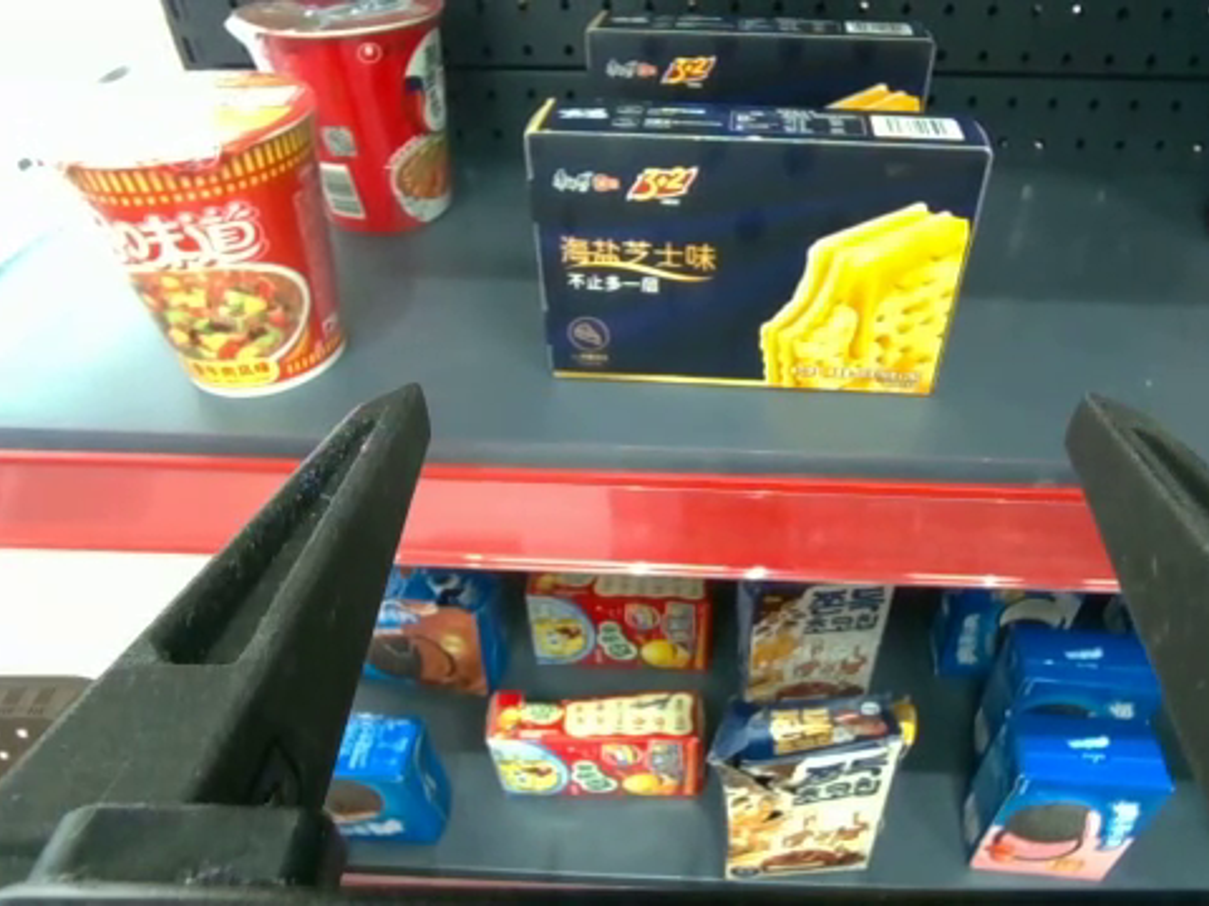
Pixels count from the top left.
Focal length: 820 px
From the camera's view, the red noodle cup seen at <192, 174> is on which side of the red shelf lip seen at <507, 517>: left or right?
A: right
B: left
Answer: B
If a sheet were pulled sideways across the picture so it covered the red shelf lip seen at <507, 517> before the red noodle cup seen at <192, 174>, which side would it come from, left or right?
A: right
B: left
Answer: A
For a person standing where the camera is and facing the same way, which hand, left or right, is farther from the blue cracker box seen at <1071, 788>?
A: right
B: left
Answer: B
